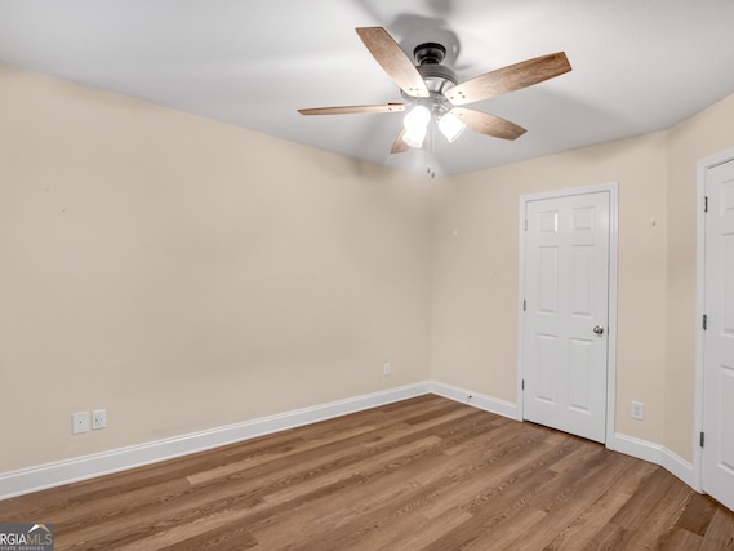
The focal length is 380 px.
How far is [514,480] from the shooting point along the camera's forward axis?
252cm

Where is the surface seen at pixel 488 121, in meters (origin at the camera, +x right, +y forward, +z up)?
(0.70, 2.17, 0.89)

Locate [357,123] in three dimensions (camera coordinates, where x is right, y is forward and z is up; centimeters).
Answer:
(-6, 296, 118)

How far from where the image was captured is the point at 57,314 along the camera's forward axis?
2.46 meters

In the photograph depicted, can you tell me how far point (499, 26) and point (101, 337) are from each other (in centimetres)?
296

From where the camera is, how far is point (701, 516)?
2112 mm

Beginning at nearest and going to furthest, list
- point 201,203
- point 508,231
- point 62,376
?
point 62,376
point 201,203
point 508,231

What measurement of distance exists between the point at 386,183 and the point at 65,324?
298cm

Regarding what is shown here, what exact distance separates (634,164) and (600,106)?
0.78m

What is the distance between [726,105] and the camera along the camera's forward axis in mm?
2257

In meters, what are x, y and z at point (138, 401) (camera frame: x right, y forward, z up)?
(-1.58, 2.72, -0.88)

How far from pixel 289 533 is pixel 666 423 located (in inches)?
108

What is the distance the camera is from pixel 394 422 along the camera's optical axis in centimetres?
355

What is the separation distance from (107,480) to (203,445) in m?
0.61

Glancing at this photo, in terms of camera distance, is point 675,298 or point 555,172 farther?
point 555,172

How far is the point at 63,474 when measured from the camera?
2.46m

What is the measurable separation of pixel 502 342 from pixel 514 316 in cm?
30

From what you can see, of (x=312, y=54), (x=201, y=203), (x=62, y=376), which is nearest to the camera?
(x=312, y=54)

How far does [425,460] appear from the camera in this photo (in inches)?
111

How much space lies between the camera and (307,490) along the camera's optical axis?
2415mm

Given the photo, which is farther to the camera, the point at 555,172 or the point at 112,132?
the point at 555,172

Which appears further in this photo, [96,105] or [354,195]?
[354,195]

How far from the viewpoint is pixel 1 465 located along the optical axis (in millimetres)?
2307
